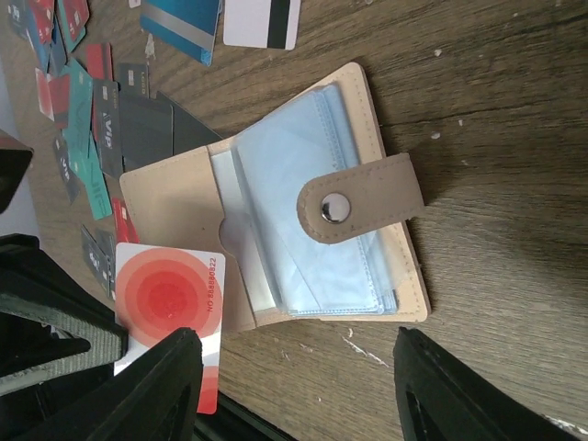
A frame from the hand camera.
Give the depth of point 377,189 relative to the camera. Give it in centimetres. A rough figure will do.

around 12 cm

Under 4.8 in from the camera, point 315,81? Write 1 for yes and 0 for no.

0

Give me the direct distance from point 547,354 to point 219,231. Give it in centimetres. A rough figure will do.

around 15 cm

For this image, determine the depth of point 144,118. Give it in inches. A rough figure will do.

around 11 in

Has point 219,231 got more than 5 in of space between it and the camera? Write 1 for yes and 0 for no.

1

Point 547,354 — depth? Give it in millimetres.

around 115 mm

